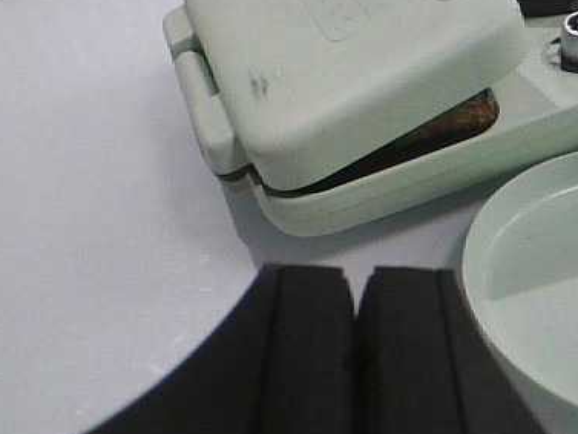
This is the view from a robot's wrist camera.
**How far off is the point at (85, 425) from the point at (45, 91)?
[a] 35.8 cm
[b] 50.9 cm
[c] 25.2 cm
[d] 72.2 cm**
a

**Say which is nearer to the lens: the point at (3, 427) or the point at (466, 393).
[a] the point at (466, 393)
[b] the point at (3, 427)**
a

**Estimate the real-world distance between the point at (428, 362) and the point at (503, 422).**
1.2 cm

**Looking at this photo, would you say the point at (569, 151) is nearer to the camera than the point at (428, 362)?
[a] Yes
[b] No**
b

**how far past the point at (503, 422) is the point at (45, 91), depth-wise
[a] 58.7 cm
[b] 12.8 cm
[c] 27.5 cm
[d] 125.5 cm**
a

